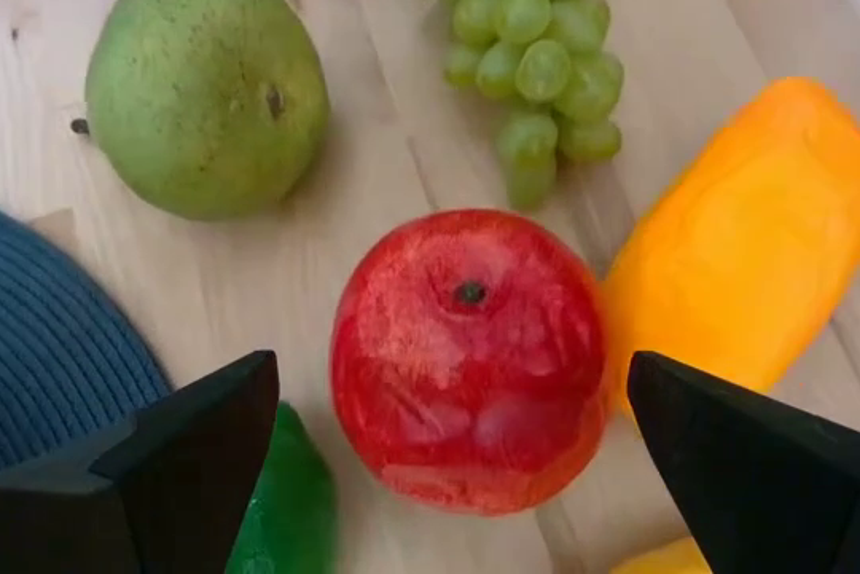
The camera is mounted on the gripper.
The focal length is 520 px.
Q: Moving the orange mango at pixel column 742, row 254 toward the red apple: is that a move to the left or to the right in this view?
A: left
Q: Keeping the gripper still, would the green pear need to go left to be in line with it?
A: no
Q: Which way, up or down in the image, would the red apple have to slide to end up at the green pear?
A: up
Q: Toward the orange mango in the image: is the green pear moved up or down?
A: down
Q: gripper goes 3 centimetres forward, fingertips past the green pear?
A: no
